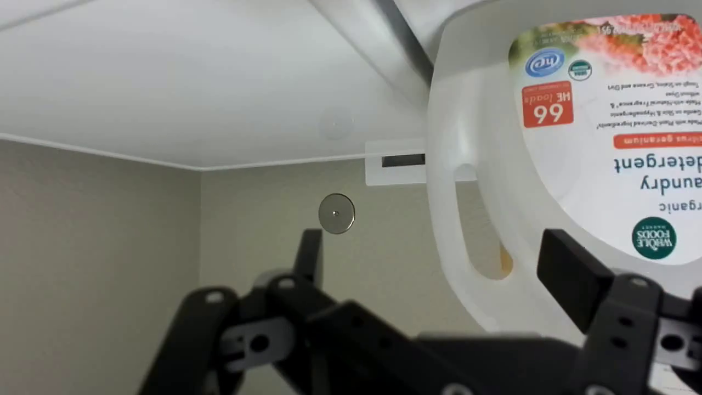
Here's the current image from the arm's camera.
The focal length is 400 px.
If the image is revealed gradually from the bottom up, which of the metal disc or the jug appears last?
the jug
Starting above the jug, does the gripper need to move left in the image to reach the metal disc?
yes
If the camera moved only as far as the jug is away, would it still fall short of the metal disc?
yes
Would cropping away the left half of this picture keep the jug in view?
yes
